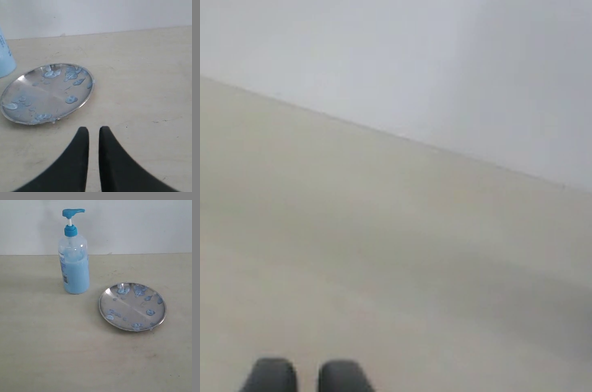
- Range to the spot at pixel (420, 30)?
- About 66.3 centimeters from the camera.
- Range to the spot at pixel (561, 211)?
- About 67.6 centimeters from the camera.
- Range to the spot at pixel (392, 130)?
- About 70.8 centimeters from the camera.
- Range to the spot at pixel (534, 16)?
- About 65.1 centimeters from the camera.
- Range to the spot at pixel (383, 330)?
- About 45.7 centimeters from the camera.
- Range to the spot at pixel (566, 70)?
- About 67.0 centimeters from the camera.
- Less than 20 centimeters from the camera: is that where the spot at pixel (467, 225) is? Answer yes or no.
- no
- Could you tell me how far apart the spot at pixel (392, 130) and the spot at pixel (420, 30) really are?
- Somewhere around 9.2 centimeters.
